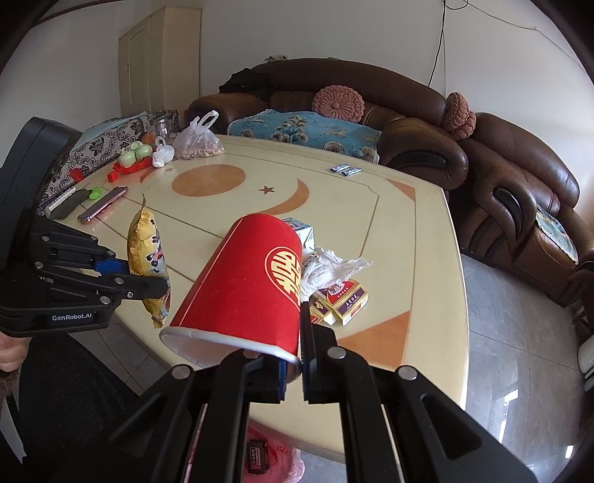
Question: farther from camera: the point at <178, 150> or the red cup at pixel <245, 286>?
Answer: point at <178, 150>

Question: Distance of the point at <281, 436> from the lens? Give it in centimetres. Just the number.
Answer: 18

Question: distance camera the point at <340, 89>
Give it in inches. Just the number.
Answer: 50

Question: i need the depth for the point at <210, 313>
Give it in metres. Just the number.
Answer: 0.08

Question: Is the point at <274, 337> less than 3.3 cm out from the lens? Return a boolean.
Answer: false

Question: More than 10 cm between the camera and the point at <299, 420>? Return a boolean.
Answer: true

